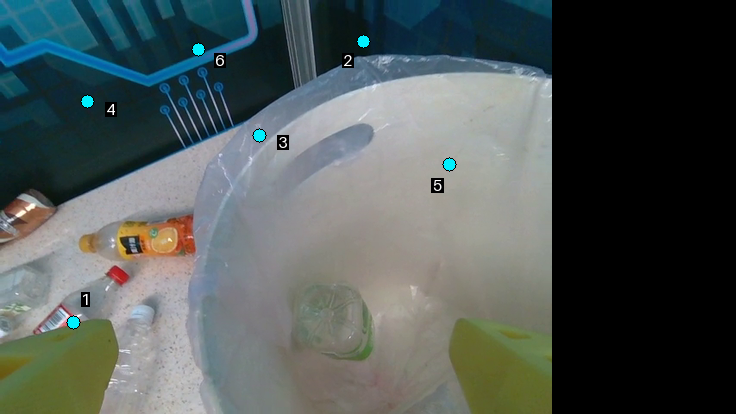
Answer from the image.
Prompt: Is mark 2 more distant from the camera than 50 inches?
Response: No.

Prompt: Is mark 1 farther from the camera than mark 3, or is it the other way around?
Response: mark 1

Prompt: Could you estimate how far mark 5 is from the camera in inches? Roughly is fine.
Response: Approximately 10 inches.

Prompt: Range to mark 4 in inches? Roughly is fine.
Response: 22 inches, roughly.

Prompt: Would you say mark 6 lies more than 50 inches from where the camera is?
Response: No.

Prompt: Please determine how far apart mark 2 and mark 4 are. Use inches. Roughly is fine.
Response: Close to 18 inches.

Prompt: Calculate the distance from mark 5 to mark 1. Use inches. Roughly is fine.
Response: I'd say 19 inches.

